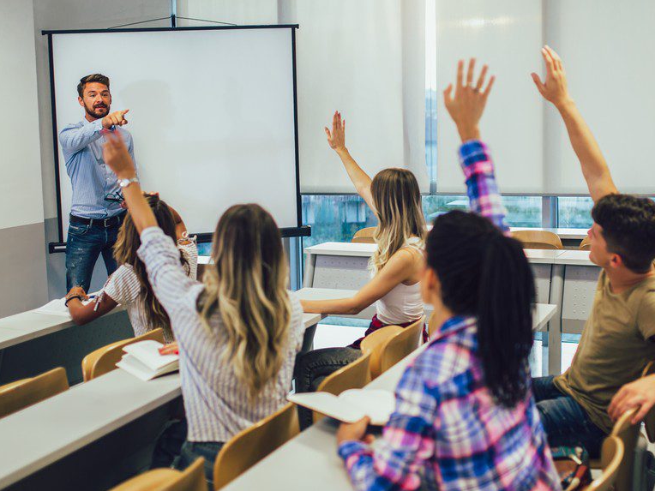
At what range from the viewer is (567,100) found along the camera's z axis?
7.50 feet

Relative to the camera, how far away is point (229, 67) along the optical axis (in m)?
5.66

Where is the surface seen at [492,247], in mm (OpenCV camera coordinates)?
(298, 3, 1305)

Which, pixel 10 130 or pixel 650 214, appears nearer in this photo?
pixel 650 214

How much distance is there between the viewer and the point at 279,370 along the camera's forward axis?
1.94 meters

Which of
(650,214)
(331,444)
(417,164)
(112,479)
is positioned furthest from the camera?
(417,164)

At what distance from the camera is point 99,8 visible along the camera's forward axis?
233 inches

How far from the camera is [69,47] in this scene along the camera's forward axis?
17.7ft

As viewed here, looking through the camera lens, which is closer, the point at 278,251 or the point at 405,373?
the point at 405,373

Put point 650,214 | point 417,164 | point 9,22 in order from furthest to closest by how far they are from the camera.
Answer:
point 417,164 > point 9,22 > point 650,214

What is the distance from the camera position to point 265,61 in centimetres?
568

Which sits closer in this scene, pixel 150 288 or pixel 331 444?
pixel 331 444

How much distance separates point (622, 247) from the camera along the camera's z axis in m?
2.01

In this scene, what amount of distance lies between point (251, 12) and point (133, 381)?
4929mm

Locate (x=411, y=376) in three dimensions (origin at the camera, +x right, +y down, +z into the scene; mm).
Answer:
(152, 238, 1317)

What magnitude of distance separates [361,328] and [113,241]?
82.4 inches

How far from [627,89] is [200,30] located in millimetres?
3233

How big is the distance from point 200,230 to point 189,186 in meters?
0.35

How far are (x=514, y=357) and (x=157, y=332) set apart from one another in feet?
5.58

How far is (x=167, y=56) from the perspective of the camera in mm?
5555

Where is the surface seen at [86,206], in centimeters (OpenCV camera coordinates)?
(-164, -26, 501)

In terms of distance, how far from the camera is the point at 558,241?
4.85 metres

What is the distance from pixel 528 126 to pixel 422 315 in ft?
10.0
